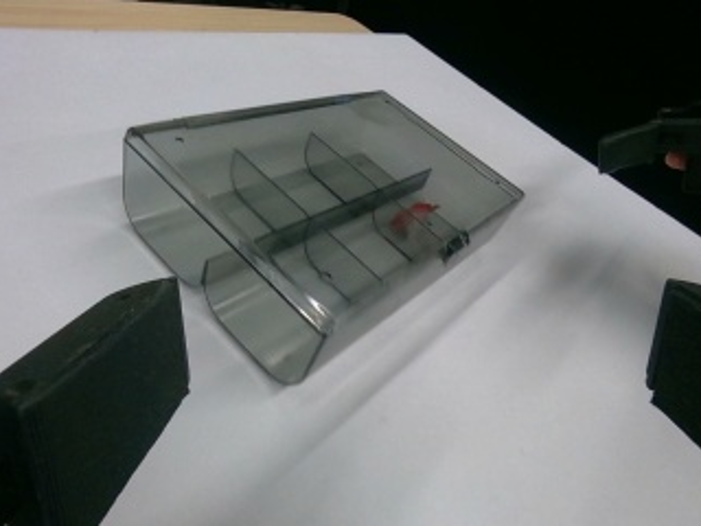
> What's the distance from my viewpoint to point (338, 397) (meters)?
0.203
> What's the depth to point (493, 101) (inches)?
21.7
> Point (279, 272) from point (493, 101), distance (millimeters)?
467
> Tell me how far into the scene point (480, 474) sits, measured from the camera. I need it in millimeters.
199
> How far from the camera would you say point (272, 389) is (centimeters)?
19.5
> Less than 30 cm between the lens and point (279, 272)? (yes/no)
yes
